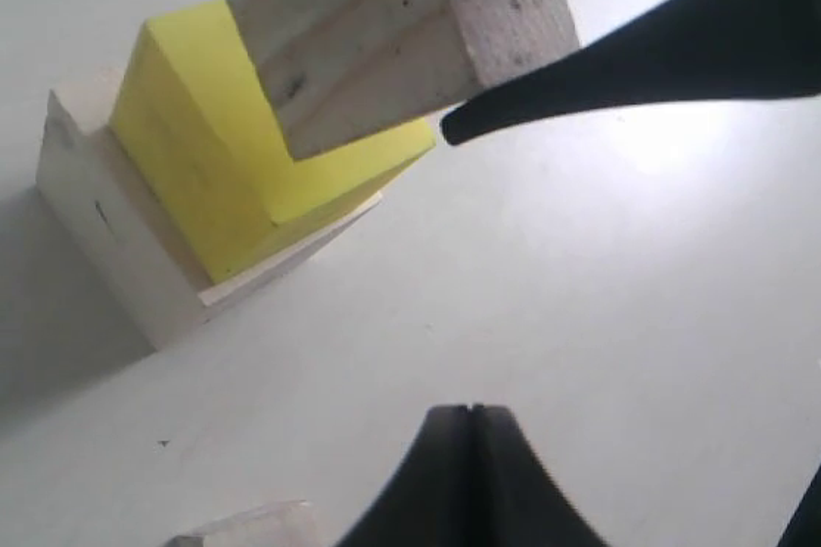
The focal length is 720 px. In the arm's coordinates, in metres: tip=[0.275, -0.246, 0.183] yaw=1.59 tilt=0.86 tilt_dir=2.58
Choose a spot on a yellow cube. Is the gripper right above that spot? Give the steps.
Yellow cube: pixel (223, 152)
Where the gripper would land: (187, 487)
Error right in the picture ≈ -0.032 m, ignoring height (the point only appears right of the landing spot because of the viewpoint)
Error up in the picture ≈ 0.078 m
Picture right, in the arm's axes = (cos(yaw), sin(yaw)) = (cos(1.59), sin(1.59)) = (-0.019, 1.000)
Picture up, in the arm's axes = (-sin(yaw), cos(yaw)) = (-1.000, -0.019)
Move = error right * picture right + error up * picture up = -0.032 * (-0.019, 1.000) + 0.078 * (-1.000, -0.019) = (-0.077, -0.033) m
Target = tip + move = (0.275, -0.246) + (-0.077, -0.033) = (0.198, -0.279) m
Distance to move = sqrt((-0.077)^2 + (-0.033)^2) = 0.084 m
Lined up (within 0.02 m)? 0.084 >= 0.02, so no
